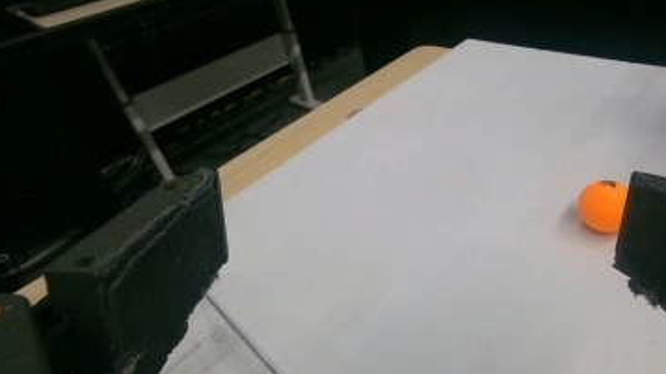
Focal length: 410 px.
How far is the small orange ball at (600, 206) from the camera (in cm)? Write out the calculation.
Physical span ≈ 3.7 cm
Edges: (595, 229), (606, 182)
Apparent span = √((606 − 595)² + (229 − 182)²) = 48 px
Distance = focal length × physical span / apparent span = 410 × 3.7 / 48 = 31.6 cm
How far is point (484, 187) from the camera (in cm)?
38.5
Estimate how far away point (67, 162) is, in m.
1.18
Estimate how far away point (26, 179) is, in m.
1.12
